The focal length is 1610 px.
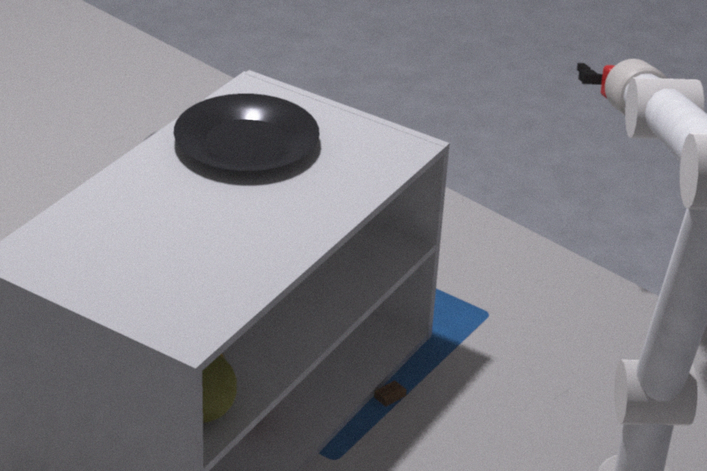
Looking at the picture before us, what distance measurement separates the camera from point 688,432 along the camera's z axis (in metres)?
1.89

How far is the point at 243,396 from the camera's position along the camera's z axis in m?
1.69

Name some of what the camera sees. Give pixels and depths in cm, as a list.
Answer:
- block (389, 393): 190.8 cm

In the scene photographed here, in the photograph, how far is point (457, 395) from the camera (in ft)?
6.32

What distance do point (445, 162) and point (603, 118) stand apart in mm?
1838

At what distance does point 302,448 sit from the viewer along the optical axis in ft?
5.99

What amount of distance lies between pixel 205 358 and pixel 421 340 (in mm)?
521

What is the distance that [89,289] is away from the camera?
1601 millimetres

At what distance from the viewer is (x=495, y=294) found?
82.39 inches

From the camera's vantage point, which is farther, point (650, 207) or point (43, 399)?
point (650, 207)

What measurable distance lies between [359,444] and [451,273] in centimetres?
35.5

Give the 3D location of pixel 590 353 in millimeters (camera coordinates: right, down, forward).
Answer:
(294, 147, 2003)

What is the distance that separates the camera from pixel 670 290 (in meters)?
1.55

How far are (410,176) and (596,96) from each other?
6.557 ft

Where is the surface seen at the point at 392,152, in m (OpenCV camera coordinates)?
(0.045, -0.094, 1.829)

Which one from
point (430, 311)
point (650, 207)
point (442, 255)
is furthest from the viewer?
point (650, 207)

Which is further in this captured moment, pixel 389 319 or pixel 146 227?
pixel 389 319

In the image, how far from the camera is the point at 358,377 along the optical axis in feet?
6.33
